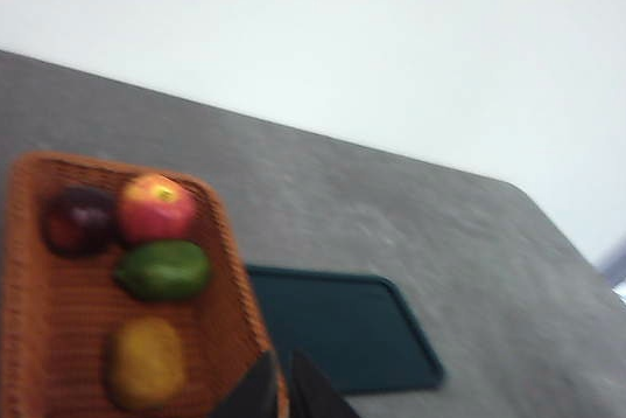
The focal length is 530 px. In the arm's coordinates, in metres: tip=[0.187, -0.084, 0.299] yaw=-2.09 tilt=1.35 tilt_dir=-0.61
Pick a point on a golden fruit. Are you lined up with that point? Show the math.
Golden fruit: at (147, 363)
Going straight down, the gripper lands: below the image
Offset right in the image: about -0.015 m
Offset up in the image: about 0.181 m
Image right, in the arm's axes = (cos(yaw), sin(yaw)) = (cos(-2.09), sin(-2.09)) = (-0.496, -0.868)
Image up, in the arm's axes = (-sin(yaw), cos(yaw)) = (0.868, -0.496)
Move = offset right * image right + offset up * image up = -0.015 * (-0.496, -0.868) + 0.181 * (0.868, -0.496) = (0.165, -0.077) m
Goal = tip + move = (0.187, -0.084) + (0.165, -0.077) = (0.352, -0.161) m
Length of the move = sqrt(0.165^2 + (-0.077)^2) = 0.182 m
Lined up (within 0.02 m)? 0.182 >= 0.02, so no
